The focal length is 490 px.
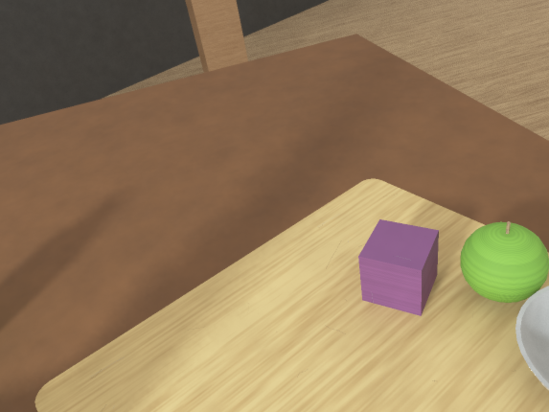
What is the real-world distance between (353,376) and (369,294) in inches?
2.93

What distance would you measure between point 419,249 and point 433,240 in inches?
0.61

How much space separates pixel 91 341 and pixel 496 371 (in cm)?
33.1

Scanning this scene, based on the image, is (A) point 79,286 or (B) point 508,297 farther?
(A) point 79,286

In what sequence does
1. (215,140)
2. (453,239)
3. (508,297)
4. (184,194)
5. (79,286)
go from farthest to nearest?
(215,140), (184,194), (79,286), (453,239), (508,297)

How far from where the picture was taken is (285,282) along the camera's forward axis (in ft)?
1.477

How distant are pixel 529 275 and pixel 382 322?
0.379 ft

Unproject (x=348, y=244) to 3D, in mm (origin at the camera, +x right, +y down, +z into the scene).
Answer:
(73, 38, 478)

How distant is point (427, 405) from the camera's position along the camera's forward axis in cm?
33.0

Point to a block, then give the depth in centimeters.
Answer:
(399, 265), 37.2 centimeters

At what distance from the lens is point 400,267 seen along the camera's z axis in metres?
0.373

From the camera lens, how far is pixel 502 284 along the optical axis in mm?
358

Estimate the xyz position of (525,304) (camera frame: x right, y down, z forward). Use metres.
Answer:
(0.180, 0.070, 0.346)

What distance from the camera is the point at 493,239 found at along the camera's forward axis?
1.204 ft

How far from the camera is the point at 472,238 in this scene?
38.2 cm

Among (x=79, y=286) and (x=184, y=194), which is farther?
(x=184, y=194)

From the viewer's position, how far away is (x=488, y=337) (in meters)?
0.365

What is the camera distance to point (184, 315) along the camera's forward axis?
0.437 meters
